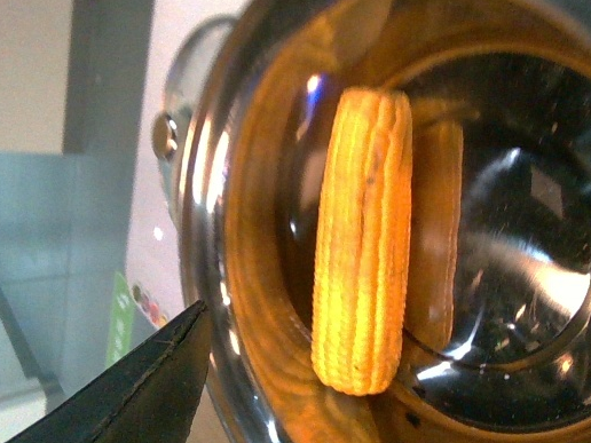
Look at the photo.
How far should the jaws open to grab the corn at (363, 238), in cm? Approximately 5 cm.
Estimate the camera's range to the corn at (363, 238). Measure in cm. Approximately 22 cm.
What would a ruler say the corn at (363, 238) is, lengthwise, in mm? Approximately 152 mm.
